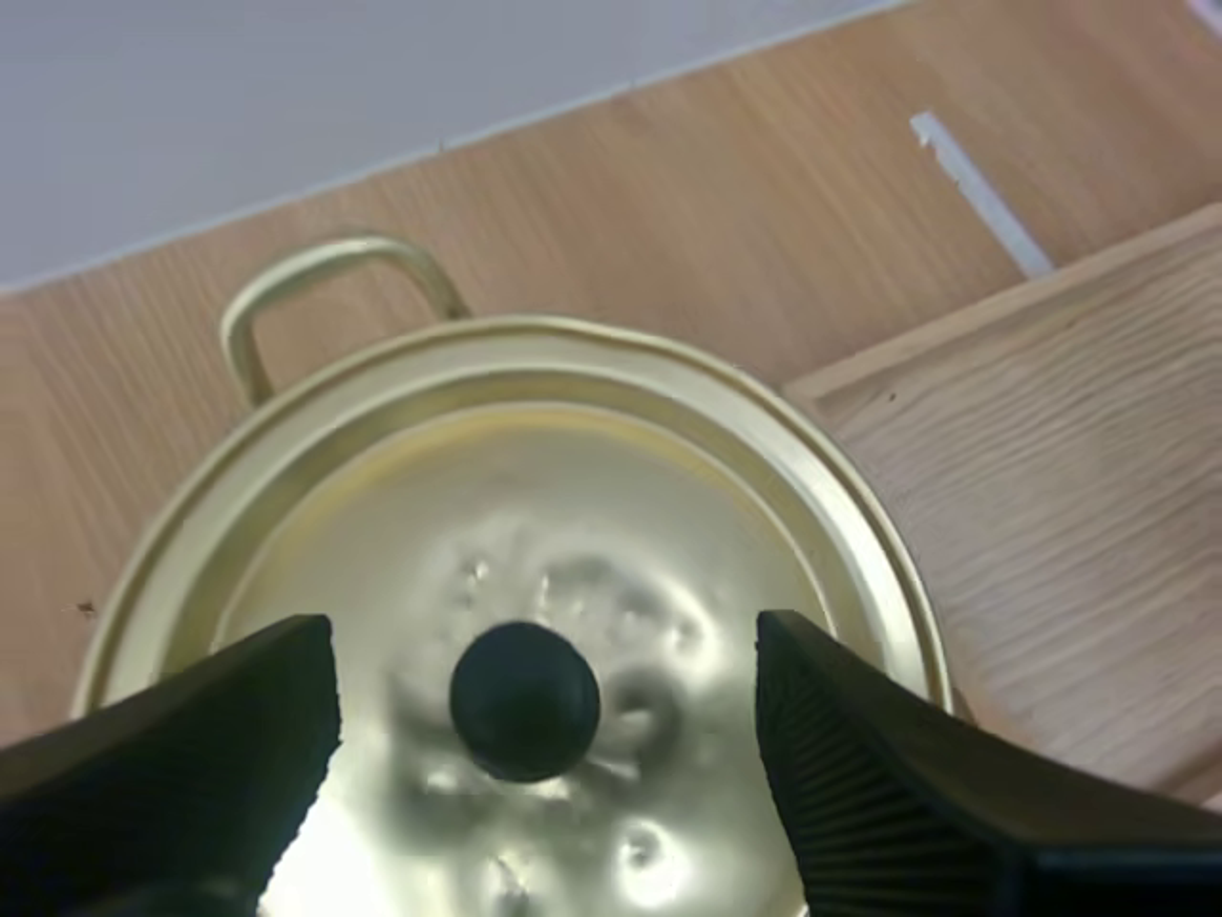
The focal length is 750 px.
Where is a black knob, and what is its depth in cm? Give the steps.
Position in the image: (526, 702)
Edges: (480, 635), (569, 768)
Size in pixels = sqrt((569 - 480)**2 + (768 - 635)**2) = 160 px
Real size ~ 2.8 cm
Distance = focal length * real size / size in pixels = 750 * 2.8 / 160 = 13.1 cm
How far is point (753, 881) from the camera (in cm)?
13.9
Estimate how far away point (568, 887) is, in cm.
13.5
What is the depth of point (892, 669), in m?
0.155
